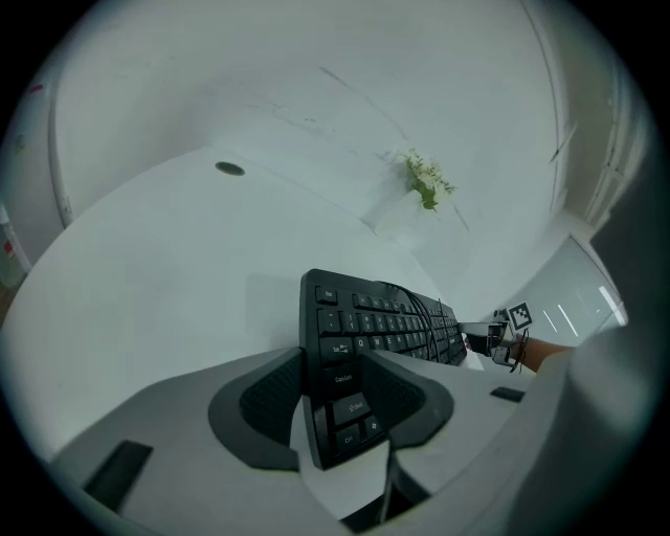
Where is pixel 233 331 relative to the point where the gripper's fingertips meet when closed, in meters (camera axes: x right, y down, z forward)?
(-0.100, 0.004, 0.012)

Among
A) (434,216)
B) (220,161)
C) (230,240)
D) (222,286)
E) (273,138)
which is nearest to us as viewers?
(222,286)

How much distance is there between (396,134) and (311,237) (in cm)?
42.8

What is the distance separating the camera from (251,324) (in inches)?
5.39

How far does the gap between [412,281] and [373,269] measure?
0.692 feet

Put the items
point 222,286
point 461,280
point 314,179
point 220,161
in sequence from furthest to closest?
point 461,280, point 314,179, point 220,161, point 222,286

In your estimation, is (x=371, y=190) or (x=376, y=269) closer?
(x=376, y=269)

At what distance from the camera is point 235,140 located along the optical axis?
1.028 ft

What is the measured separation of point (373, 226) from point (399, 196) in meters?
0.152

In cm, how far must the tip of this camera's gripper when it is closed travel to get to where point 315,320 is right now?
2.7

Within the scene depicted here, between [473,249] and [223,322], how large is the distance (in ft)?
4.457

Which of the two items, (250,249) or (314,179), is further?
(314,179)

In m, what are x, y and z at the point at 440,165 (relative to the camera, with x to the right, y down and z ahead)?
(0.391, -0.384, 0.472)

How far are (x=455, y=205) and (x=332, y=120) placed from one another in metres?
0.651

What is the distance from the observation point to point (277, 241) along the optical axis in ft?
0.760

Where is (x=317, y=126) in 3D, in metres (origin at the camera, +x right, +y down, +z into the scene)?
(-0.050, -0.381, 0.339)

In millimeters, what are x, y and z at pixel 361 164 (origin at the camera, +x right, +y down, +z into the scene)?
(79, -320, 438)

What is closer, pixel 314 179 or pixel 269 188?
pixel 269 188

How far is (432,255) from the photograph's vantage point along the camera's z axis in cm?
84.6

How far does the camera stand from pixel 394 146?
40.7 centimetres

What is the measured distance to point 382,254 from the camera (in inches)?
18.35

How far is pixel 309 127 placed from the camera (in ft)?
1.106

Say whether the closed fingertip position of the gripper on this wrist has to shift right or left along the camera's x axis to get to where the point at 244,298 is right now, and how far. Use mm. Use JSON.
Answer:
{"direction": "left", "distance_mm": 102}

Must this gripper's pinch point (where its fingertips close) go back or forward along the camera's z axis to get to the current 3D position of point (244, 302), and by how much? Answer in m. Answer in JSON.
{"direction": "forward", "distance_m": 0.036}

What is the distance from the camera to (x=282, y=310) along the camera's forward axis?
166 mm

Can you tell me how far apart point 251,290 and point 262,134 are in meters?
0.426

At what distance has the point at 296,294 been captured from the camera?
19.3 cm
